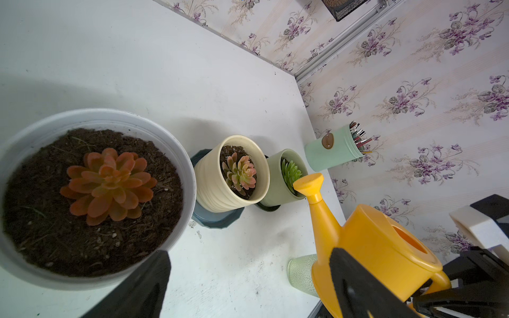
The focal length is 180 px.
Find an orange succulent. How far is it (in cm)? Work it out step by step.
Location: (110, 184)
Edge pixels: (102, 151), (114, 220)
Size in the image = sqrt((114 - 102)**2 + (220 - 151)**2) = 70 px
Actual size ~ 5.7 cm
Depth = focal length * actual size / size in the image = 180 * 5.7 / 70 = 14.7 cm
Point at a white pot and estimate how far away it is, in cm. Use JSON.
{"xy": [45, 131], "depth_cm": 13.3}
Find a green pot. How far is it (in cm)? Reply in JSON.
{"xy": [280, 195], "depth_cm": 35.0}
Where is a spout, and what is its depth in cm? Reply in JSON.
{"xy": [308, 184], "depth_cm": 23.6}
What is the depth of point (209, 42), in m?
0.48
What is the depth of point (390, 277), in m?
0.19
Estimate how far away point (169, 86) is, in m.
0.35
